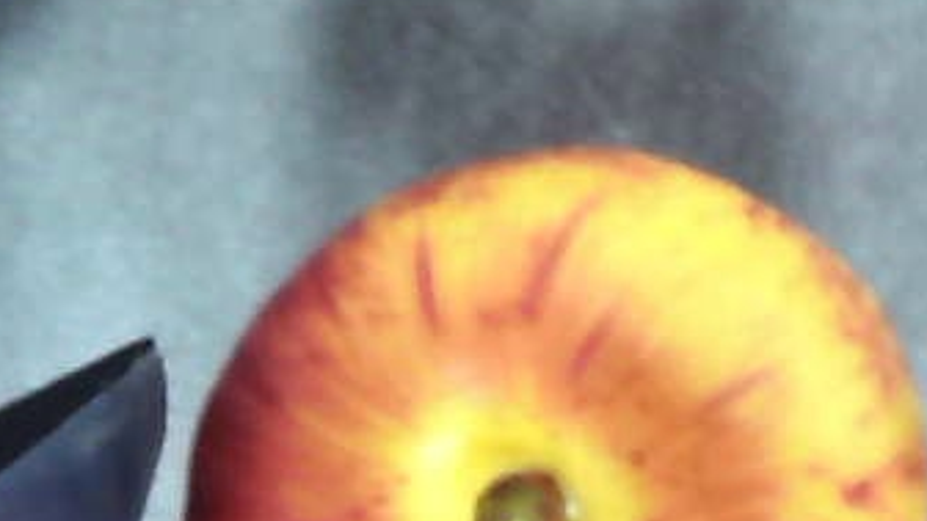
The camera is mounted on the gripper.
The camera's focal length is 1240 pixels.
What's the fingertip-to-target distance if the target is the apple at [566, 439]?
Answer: Approximately 1.0 in
